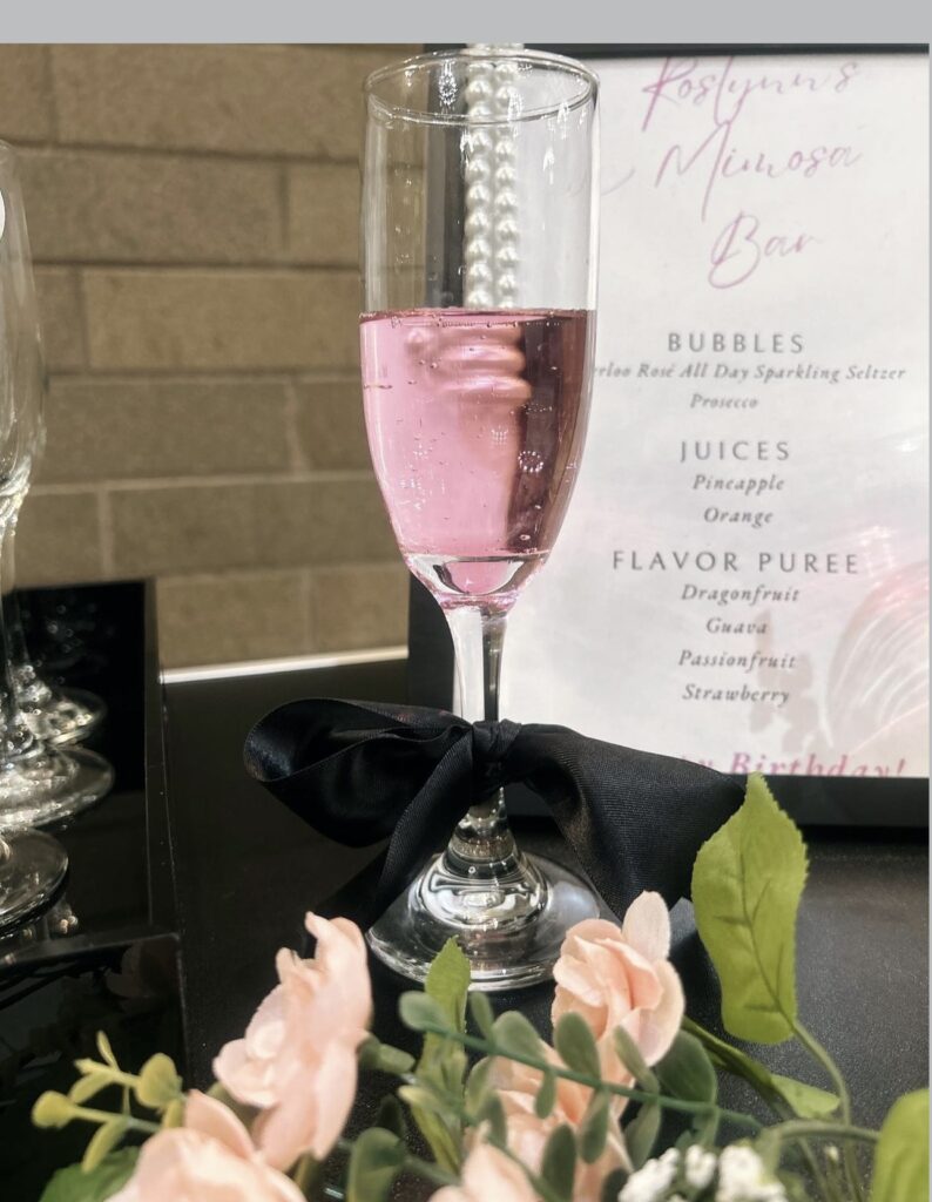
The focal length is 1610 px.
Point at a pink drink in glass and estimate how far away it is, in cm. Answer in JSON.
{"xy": [477, 439], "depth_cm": 36.3}
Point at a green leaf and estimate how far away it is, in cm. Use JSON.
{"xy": [752, 914], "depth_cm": 28.3}
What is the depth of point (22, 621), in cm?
54.9
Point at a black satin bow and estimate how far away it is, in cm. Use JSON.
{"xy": [461, 768], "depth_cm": 37.0}
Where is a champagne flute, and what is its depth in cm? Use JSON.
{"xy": [477, 421], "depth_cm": 36.2}
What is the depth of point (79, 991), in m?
0.308
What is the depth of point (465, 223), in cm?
36.8
